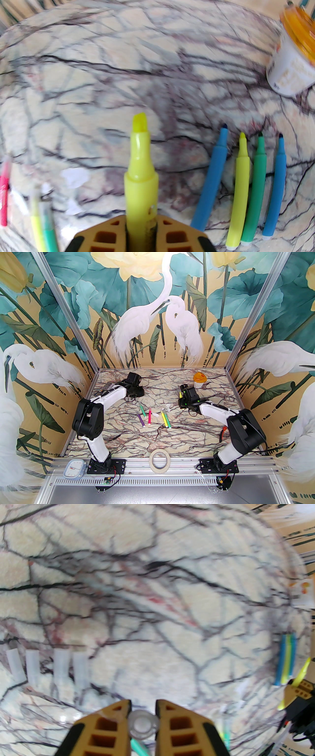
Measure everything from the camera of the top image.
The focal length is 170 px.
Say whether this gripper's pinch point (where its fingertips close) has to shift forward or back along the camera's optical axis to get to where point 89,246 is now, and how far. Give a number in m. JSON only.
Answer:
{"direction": "back", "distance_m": 0.036}

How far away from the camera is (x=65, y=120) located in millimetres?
187

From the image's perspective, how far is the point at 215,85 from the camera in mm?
172

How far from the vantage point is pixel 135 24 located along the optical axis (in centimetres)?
22.1

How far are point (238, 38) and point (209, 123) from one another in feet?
0.514

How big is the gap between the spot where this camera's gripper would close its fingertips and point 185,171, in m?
0.073

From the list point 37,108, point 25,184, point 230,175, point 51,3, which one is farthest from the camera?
point 51,3

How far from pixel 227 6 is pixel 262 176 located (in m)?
0.303

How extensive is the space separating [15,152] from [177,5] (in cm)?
36.3

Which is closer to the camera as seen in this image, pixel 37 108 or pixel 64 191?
pixel 64 191

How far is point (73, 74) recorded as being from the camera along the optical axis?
0.681 ft

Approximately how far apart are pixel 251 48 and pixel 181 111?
0.160 m

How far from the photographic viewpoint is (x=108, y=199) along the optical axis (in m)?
0.154

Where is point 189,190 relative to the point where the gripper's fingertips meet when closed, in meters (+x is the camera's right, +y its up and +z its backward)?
(0.043, -0.011, -0.056)

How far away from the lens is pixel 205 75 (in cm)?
17.7

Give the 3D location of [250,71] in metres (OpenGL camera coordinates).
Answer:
(0.142, 0.074, -0.171)

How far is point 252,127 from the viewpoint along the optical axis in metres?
0.152

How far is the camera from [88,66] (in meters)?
0.207

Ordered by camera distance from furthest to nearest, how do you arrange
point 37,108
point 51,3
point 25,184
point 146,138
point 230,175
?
1. point 51,3
2. point 37,108
3. point 25,184
4. point 230,175
5. point 146,138

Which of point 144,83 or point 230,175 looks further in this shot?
point 144,83

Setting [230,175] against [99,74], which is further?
[99,74]

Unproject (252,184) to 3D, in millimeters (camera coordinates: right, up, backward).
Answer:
(111, -58, -128)

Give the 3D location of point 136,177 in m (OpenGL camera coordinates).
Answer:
(-0.002, -0.023, -0.073)

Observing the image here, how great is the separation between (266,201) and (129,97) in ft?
0.652

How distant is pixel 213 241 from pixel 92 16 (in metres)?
0.389

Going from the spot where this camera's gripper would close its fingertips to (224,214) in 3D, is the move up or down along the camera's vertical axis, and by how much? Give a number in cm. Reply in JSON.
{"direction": "down", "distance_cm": 3.8}

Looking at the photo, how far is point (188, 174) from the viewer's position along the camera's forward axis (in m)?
0.150
